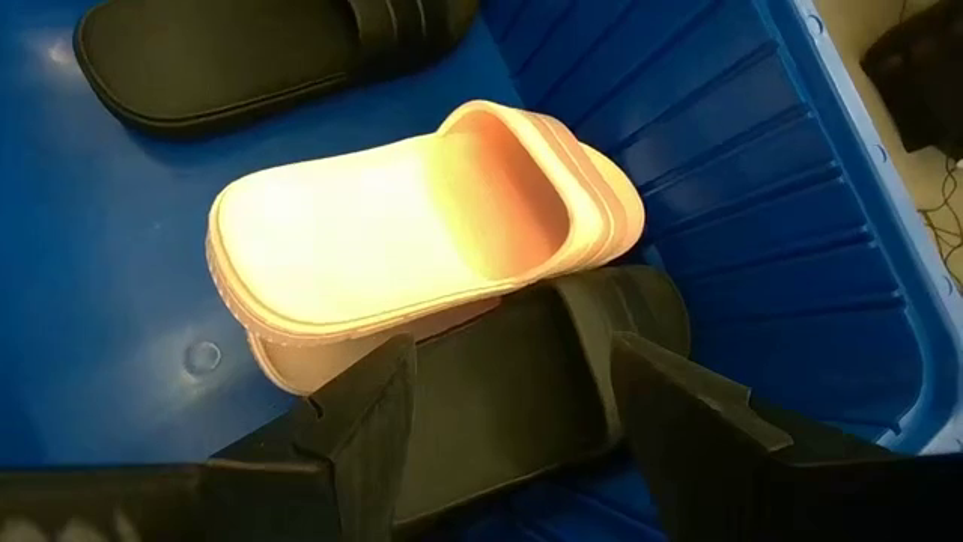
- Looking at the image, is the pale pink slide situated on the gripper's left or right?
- Relative to my fingers, the pale pink slide is on my left.
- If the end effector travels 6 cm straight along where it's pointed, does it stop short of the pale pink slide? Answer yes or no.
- Yes.
